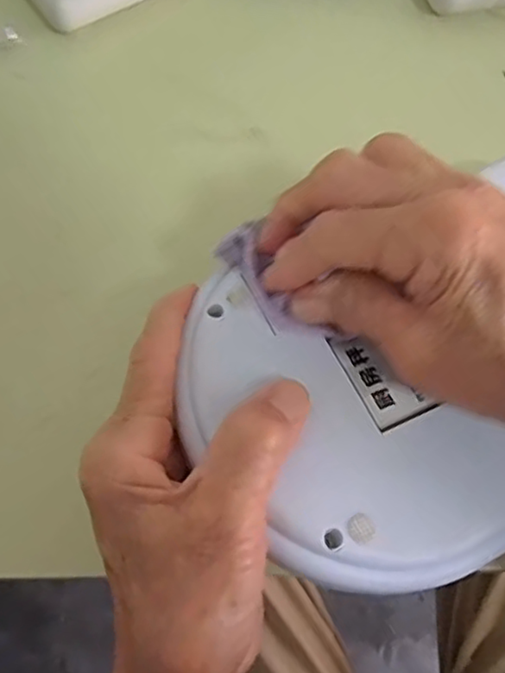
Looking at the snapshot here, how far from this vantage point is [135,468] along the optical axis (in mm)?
219

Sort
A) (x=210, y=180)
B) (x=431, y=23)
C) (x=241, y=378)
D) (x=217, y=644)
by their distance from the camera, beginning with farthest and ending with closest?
(x=431, y=23) > (x=210, y=180) > (x=241, y=378) > (x=217, y=644)

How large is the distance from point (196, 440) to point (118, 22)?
0.983 ft

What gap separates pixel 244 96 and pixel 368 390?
21.6 centimetres

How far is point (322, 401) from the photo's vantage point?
9.71 inches

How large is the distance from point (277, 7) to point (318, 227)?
0.256 meters

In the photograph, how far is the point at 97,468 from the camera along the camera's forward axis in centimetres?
22.0

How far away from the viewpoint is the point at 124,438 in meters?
0.225

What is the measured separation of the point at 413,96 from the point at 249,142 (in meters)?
0.103

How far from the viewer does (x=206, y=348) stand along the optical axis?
0.830 feet

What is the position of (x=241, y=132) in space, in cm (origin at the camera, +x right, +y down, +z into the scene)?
(-0.7, -11.9, 37.4)

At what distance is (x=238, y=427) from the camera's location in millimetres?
219

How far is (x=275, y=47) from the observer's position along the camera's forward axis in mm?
400

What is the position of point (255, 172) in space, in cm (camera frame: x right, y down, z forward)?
(0.1, -9.2, 36.1)

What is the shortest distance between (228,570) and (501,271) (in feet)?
0.411

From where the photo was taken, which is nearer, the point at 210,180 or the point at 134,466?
the point at 134,466

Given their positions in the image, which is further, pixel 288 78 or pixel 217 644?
pixel 288 78

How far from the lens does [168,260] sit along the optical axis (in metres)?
0.340

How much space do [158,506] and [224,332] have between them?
2.85 inches

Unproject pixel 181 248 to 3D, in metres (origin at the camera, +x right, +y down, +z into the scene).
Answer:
(-0.037, -0.046, 0.342)

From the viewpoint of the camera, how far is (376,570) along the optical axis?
22.7 centimetres

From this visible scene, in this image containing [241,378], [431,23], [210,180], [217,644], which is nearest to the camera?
[217,644]

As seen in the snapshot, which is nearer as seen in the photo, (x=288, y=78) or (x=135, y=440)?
(x=135, y=440)
